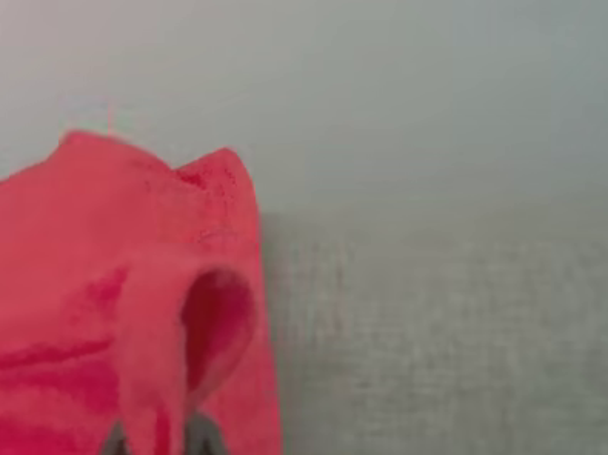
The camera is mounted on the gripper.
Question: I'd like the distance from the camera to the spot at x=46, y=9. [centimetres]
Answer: 38.7 centimetres.

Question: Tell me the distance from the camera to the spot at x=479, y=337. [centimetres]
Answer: 20.7 centimetres.

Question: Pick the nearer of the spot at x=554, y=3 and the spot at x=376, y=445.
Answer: The spot at x=376, y=445.

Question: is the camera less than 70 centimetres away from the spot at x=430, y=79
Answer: Yes.

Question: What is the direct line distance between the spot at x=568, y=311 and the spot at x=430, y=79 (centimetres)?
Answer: 23.9 centimetres.

